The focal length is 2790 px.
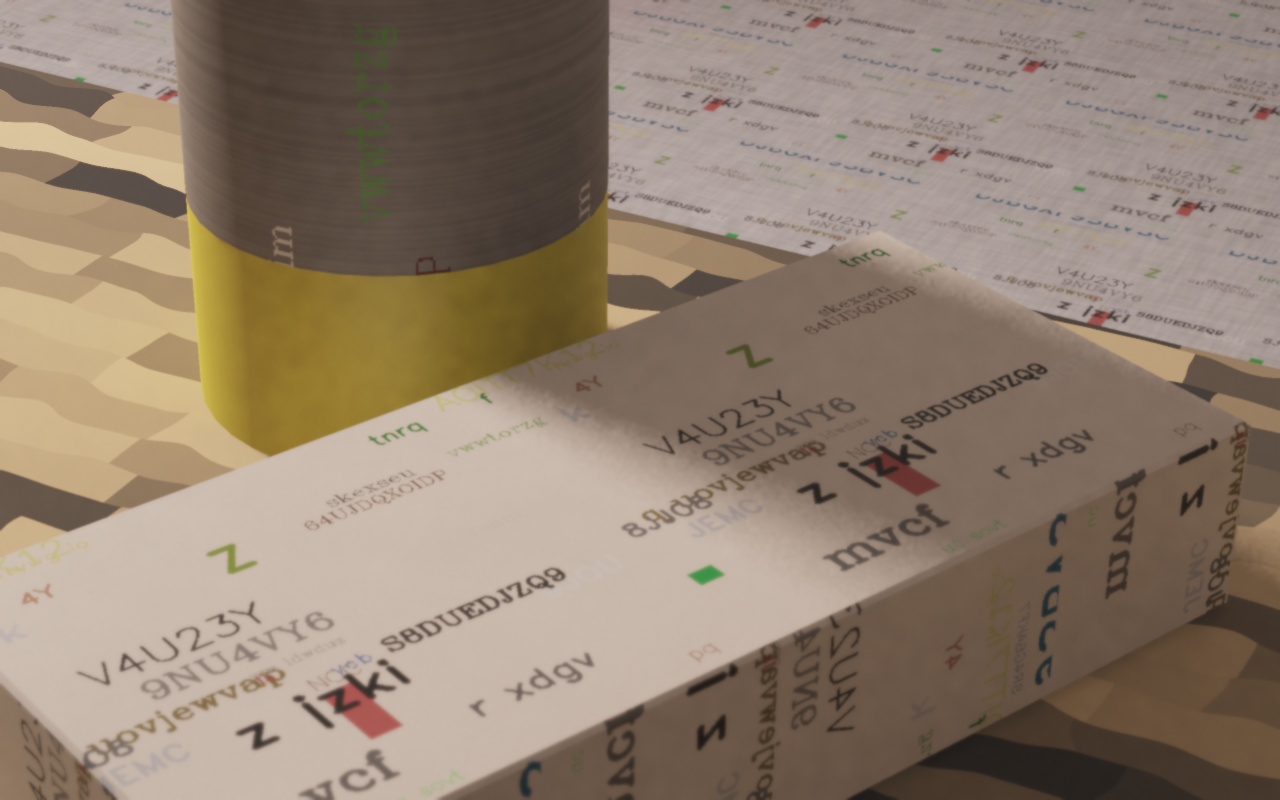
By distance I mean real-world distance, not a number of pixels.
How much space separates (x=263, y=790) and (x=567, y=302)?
0.507ft

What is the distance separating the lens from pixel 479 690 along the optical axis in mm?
378

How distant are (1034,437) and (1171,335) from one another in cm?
150.4

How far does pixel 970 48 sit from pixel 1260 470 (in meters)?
1.88

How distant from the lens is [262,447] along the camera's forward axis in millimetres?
499

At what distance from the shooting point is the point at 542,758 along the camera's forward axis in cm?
36.7

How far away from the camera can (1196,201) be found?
82.35 inches

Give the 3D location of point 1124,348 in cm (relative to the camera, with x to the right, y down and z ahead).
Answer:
(9.3, -1.0, 53.6)

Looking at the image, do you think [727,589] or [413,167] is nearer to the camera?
[727,589]

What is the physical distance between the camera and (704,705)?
0.38 meters

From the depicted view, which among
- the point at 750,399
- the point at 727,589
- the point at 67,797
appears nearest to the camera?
the point at 67,797

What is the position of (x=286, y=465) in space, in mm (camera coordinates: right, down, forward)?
(-54, 10, 428)

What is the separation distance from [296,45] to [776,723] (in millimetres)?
140

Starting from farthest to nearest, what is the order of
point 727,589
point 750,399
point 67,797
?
point 750,399 → point 727,589 → point 67,797

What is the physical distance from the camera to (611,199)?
2.08 metres

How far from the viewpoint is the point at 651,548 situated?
0.41 metres

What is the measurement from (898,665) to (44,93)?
30.5cm

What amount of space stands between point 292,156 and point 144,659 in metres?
0.11

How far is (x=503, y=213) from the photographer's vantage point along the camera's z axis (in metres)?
0.47

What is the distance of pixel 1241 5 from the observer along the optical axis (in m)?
2.43

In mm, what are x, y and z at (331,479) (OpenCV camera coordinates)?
(-47, 12, 425)
